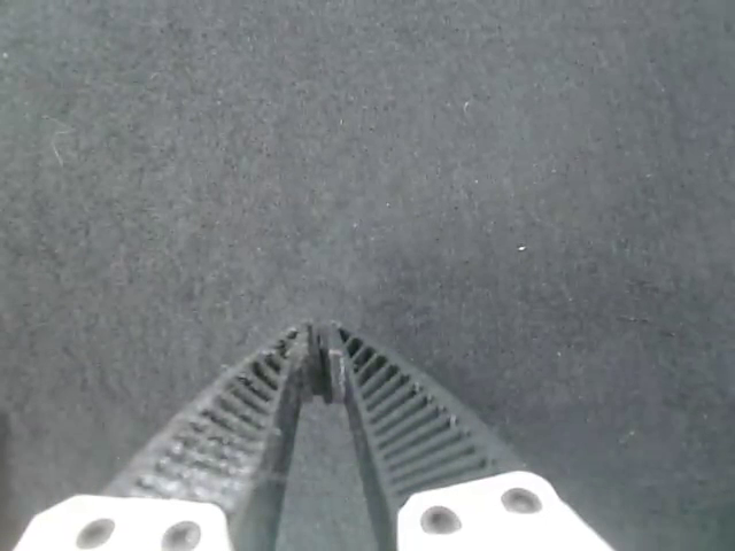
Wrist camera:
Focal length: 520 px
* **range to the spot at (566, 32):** 0.161 m
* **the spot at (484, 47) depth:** 0.162 m
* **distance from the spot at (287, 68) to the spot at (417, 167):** 0.052 m
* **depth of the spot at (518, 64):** 0.161 m
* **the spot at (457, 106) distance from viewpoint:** 0.161 m
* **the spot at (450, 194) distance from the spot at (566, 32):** 0.062 m
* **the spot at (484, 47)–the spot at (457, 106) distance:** 0.020 m
